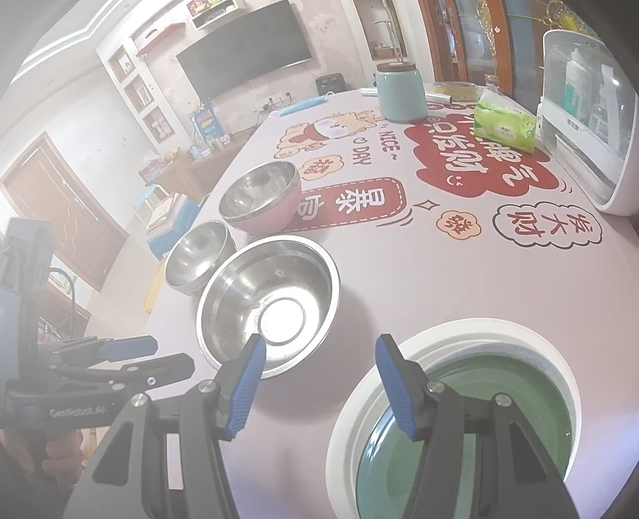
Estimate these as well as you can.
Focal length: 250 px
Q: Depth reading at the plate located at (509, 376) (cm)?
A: 13.5
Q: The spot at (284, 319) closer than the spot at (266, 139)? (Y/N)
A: Y
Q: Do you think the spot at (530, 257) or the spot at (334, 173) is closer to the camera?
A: spot at (530, 257)
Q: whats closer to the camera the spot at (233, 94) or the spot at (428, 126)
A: spot at (428, 126)
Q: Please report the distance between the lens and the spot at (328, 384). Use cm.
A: 20.4
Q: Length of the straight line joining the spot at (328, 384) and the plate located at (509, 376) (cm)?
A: 15.7
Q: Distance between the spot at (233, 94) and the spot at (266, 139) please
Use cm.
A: 178.4
